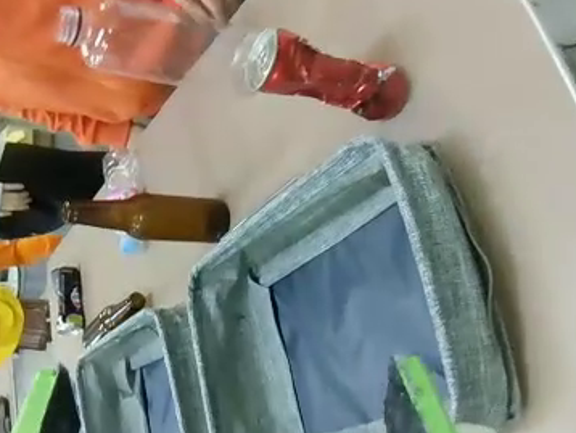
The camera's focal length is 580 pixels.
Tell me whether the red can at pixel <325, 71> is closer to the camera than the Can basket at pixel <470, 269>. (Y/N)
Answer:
N
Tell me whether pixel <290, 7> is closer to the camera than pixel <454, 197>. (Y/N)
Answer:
N
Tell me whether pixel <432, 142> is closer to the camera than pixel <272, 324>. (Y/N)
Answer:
Y
